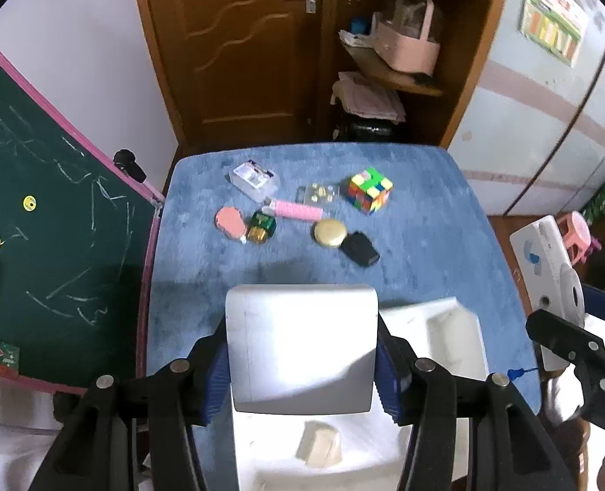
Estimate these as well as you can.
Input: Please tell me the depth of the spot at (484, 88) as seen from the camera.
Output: 61.5cm
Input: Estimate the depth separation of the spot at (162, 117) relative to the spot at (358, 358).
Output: 107.0cm
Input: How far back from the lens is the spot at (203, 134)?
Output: 141.4cm
